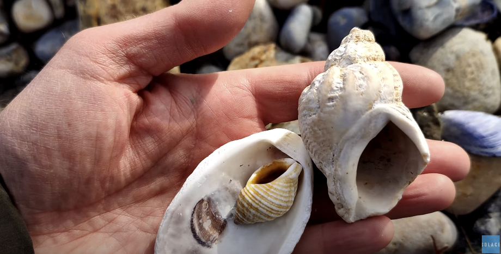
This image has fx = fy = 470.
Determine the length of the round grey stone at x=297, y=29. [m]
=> 0.031
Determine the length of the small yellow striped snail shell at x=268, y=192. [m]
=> 0.030
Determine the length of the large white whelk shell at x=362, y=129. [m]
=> 0.058
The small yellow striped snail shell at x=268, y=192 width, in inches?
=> 0.7
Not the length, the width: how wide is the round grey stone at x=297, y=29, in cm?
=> 1.6
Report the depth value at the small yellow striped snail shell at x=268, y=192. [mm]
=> 165
